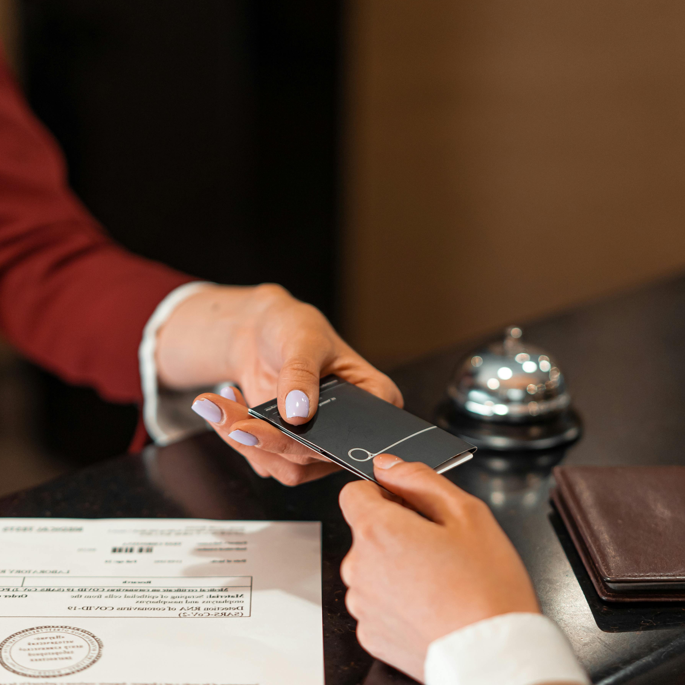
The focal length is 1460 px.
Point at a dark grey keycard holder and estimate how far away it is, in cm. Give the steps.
Location: (368, 431)
Opposite edges: (251, 408), (473, 452)
Size in pixels = √((473 − 251)² + (452 − 408)²) = 226 px
Actual size ≈ 10.5 cm
Distance = focal length × actual size / size in pixels = 1460 × 10.5 / 226 = 67.8 cm
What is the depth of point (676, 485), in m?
0.713
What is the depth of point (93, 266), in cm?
101.1
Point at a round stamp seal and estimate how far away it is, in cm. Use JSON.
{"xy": [49, 652], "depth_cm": 61.0}
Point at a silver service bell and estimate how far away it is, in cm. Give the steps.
Location: (510, 398)
Opposite edges: (448, 384), (579, 416)
Size in pixels = √((579 − 448)² + (416 − 384)²) = 135 px
Actual size ≈ 7.4 cm
Distance = focal length × actual size / size in pixels = 1460 × 7.4 / 135 = 80.0 cm
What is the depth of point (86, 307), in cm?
98.6
